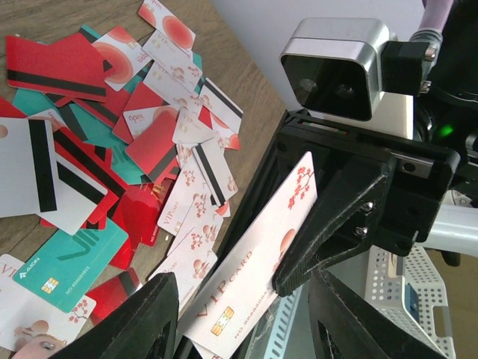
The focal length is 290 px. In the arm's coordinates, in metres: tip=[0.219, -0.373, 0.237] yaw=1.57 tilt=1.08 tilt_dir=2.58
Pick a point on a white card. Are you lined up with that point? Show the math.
White card: pixel (221, 317)
Spot straight below the gripper: (217, 290)
Gap right in the picture ≈ 0.009 m
Gap up in the picture ≈ -0.009 m
Picture right, in the arm's axes = (cos(yaw), sin(yaw)) = (cos(1.57), sin(1.57)) = (0.001, 1.000)
Picture up, in the arm's axes = (-sin(yaw), cos(yaw)) = (-1.000, 0.001)
Move = gap right × picture right + gap up × picture up = 0.009 × (0.001, 1.000) + (-0.009) × (-1.000, 0.001) = (0.009, 0.009) m
New position = tip + move = (0.219, -0.373) + (0.009, 0.009) = (0.228, -0.364) m
Distance to move = √(0.009² + 0.009²) = 0.013 m
Lined up (within 0.02 m)? 0.013 < 0.02, so yes
